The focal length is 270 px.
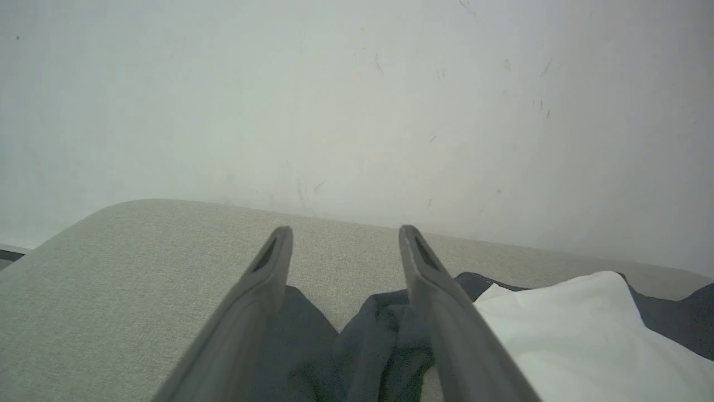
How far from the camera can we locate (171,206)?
0.420 meters

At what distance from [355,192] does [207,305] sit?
0.350m

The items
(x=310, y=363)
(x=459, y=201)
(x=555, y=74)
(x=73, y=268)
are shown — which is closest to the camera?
(x=310, y=363)

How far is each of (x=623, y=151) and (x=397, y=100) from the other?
423 mm

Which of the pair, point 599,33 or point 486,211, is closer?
point 599,33

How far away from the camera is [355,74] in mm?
452

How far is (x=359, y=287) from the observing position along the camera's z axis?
297 millimetres

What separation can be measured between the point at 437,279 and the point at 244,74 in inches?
19.45

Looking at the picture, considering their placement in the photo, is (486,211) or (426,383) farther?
(486,211)

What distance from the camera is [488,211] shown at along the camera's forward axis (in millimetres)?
555

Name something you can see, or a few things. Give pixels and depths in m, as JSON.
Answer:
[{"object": "wall", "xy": [357, 100], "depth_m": 0.472}]

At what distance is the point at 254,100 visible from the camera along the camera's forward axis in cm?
48.3

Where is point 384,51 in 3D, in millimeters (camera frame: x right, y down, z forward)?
(49, -226, 433)

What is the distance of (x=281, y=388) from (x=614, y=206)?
67.4cm

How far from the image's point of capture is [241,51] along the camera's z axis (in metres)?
0.447

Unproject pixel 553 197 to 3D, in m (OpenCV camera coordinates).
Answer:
(0.390, 0.006, 0.530)

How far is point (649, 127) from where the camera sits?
1.482 feet

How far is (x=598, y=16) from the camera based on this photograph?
1.269 feet
